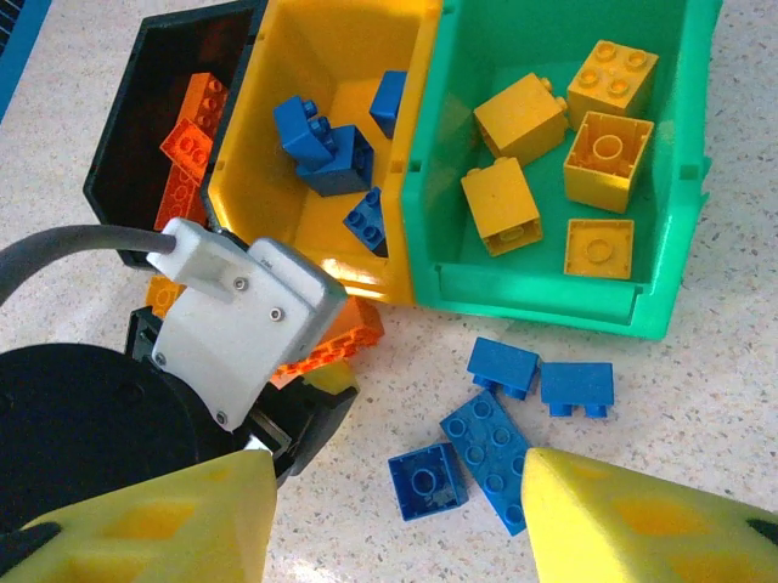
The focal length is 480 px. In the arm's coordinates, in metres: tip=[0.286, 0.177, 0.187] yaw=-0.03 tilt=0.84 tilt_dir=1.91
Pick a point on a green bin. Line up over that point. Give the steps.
Green bin: at (546, 298)
Where the gripper would land: (518, 458)
Gap right in the picture ≈ 0.022 m
Gap up in the picture ≈ 0.073 m
Picture right, in the arm's axes = (cos(yaw), sin(yaw)) = (cos(-0.03), sin(-0.03)) = (1.000, -0.030)
Picture up, in the arm's axes = (-sin(yaw), cos(yaw)) = (0.030, 1.000)
Move = gap right × picture right + gap up × picture up = 0.022 × (1.000, -0.030) + 0.073 × (0.030, 1.000) = (0.024, 0.072) m
Target = tip + move = (0.286, 0.177) + (0.024, 0.072) = (0.310, 0.249) m
Distance to move = √(0.024² + 0.072²) = 0.076 m
Lined up already (within 0.02 m)? 0.076 ≥ 0.02, so no
